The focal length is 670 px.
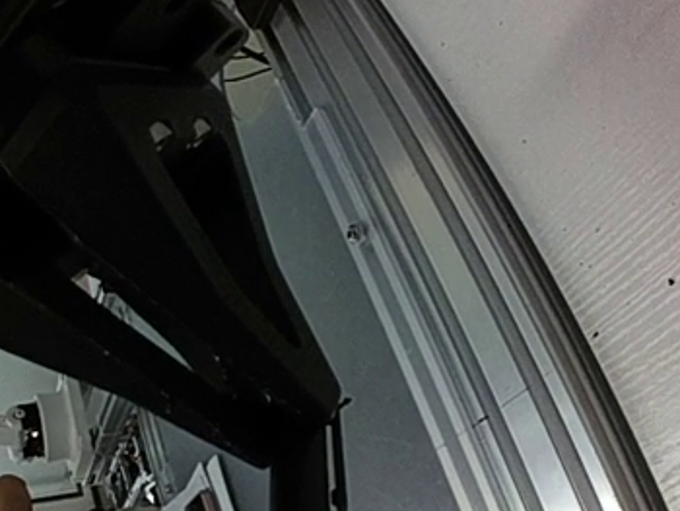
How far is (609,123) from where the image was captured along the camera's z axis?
24.6 centimetres

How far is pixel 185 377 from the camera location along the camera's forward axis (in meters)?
0.13

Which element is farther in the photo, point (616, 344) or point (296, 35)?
point (296, 35)

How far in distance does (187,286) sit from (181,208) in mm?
14

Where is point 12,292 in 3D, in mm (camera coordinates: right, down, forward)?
(-59, 6, 111)

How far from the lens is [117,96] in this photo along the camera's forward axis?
108mm

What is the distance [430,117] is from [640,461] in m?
0.19

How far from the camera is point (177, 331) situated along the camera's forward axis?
0.12 meters

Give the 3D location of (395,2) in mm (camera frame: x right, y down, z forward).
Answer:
(31, -139, 351)

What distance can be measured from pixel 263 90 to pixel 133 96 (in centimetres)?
36.3

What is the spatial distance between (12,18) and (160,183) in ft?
0.13

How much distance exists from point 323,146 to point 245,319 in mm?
283

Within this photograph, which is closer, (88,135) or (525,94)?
(88,135)

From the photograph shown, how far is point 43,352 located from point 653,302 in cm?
20.8

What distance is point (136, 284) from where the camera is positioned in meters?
0.12

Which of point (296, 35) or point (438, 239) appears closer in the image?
point (438, 239)

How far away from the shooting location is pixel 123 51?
12.0 centimetres

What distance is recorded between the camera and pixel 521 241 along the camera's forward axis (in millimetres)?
285

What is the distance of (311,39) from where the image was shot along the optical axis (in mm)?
407

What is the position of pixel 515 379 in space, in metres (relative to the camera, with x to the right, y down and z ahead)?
(0.076, 0.052, 0.278)

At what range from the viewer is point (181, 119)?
13.0cm

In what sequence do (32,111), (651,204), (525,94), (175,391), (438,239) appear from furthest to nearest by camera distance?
(438,239), (525,94), (651,204), (175,391), (32,111)

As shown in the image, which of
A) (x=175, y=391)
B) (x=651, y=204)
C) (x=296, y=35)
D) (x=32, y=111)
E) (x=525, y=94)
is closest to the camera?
(x=32, y=111)
